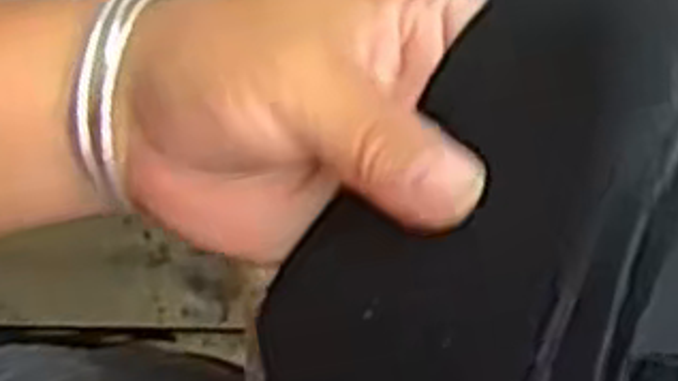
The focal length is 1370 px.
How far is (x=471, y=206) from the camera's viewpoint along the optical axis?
0.319 metres

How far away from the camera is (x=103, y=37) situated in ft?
1.226

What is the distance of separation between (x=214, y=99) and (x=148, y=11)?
1.63 inches

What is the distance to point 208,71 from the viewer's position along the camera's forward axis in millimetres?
347

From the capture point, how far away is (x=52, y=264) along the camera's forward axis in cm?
146.1

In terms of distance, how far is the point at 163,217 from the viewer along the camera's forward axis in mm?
380

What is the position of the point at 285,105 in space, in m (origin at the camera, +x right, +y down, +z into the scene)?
(-0.013, -0.021, 0.339)

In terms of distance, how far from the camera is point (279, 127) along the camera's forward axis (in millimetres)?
342

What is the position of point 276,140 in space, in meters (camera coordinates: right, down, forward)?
(-0.015, -0.013, 0.346)

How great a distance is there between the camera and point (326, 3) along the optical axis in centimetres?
35.9

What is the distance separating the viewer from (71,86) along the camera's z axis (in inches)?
14.69

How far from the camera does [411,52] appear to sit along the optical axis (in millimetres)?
359

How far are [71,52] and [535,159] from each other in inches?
5.32

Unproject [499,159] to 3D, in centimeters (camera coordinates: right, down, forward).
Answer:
(3.8, -0.7, 31.8)
